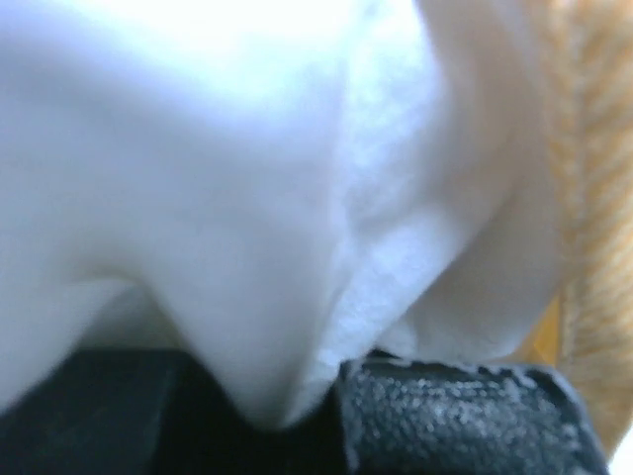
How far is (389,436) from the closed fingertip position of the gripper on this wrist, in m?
0.120

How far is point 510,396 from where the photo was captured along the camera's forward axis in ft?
0.104

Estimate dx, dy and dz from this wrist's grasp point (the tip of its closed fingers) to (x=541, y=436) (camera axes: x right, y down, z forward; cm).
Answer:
(2.2, 0.0, -12.0)

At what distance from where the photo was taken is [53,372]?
34mm

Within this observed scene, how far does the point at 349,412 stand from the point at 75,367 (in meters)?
0.024

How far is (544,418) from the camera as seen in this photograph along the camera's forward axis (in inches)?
1.22

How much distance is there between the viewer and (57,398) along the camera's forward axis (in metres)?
0.032

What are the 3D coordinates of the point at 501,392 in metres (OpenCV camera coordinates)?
(0.015, 0.013, 0.032)

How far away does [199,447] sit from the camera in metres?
0.035

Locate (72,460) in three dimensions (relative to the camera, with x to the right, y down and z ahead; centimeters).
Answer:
(-1.9, 1.7, 2.9)

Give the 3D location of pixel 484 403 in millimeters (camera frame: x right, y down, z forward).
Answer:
(13, 14, 31)

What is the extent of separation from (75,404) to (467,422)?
0.032 metres

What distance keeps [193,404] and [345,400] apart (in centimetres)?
1.3

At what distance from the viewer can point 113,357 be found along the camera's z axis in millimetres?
34

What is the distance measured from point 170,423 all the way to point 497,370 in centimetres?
2.8

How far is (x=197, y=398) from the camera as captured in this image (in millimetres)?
34

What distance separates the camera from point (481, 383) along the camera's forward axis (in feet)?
0.107

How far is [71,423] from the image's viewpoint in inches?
1.20
